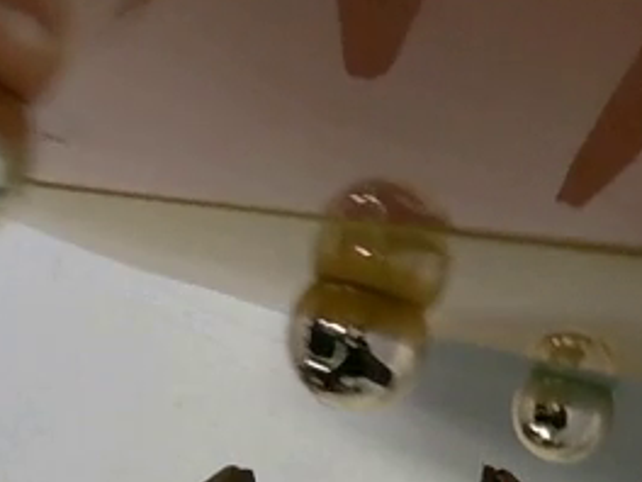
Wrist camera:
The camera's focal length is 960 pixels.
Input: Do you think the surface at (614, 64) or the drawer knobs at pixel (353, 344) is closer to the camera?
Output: surface at (614, 64)
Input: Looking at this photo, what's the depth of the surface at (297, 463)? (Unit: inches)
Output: 13.1
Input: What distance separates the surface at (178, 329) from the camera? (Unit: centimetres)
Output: 39.6
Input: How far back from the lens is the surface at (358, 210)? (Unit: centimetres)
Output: 13.5
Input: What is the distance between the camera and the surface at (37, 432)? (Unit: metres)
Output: 0.440
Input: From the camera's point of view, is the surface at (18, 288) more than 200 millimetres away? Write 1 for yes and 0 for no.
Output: 1
